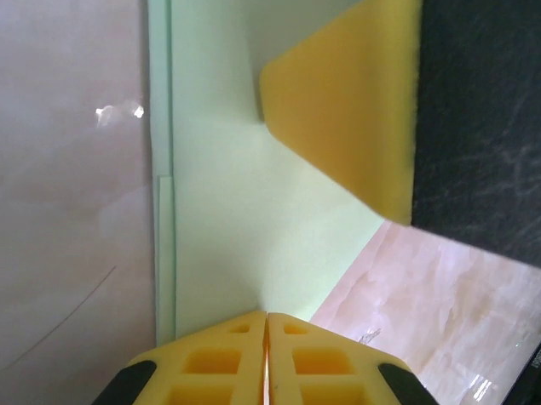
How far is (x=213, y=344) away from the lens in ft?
0.231

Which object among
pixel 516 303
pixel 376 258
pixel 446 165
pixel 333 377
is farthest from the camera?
pixel 516 303

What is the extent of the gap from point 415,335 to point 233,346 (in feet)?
0.395

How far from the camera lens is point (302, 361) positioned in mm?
71

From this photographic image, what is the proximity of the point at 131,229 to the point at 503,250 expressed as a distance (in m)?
0.061

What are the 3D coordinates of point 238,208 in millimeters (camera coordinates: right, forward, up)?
(-8, 81, -1)

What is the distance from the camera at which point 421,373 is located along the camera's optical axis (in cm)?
17.2

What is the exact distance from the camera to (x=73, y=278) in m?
0.062

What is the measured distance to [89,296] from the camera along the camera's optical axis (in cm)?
6.4

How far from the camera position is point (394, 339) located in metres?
0.145

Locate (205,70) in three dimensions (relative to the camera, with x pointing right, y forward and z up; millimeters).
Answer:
(-13, 69, 27)

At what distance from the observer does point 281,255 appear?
0.305 feet

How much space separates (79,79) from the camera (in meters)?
0.056

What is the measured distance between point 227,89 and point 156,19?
0.062 ft

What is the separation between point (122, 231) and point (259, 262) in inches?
1.43

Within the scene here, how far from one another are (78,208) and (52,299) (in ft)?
0.058

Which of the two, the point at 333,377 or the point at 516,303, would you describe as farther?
the point at 516,303

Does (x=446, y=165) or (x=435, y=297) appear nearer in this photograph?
(x=446, y=165)

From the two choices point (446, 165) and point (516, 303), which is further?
point (516, 303)

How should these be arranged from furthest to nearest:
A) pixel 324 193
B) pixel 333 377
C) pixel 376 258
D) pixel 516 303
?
pixel 516 303, pixel 376 258, pixel 324 193, pixel 333 377

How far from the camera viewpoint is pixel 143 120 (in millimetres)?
63

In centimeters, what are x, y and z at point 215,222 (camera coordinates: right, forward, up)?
(-1.3, 7.8, -0.5)
